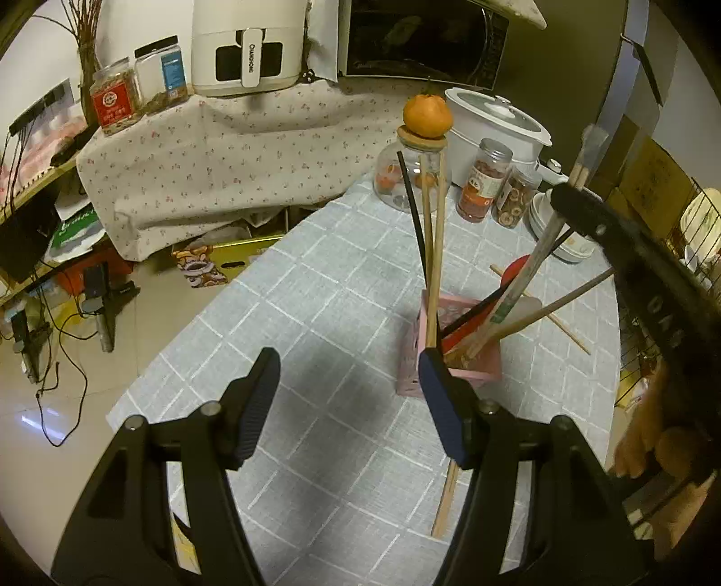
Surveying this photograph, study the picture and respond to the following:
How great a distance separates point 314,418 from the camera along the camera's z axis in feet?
0.847

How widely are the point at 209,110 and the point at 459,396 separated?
0.577m

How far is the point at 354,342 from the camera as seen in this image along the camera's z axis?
31.2 cm

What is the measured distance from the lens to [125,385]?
463 millimetres

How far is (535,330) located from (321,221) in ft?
1.207

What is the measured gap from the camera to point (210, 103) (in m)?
0.398

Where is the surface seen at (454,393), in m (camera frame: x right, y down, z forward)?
(0.037, 0.038, 0.085)

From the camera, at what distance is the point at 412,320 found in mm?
335

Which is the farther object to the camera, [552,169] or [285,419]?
[552,169]

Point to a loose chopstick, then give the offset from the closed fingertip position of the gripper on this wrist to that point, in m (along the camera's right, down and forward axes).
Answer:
(445, 496), offset (0.101, 0.184, 0.081)

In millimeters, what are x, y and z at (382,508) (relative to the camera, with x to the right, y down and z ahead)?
(33, 221, 206)

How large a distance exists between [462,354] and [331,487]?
7.17 inches

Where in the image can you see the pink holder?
(450, 365)

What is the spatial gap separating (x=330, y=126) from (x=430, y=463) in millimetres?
634

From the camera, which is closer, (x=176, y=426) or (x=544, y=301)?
(x=176, y=426)

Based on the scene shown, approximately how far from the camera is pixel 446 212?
464 millimetres

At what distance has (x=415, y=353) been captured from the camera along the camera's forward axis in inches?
8.84

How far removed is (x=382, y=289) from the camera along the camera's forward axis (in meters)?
0.358

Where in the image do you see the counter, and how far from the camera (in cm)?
(315, 288), 35.1 cm
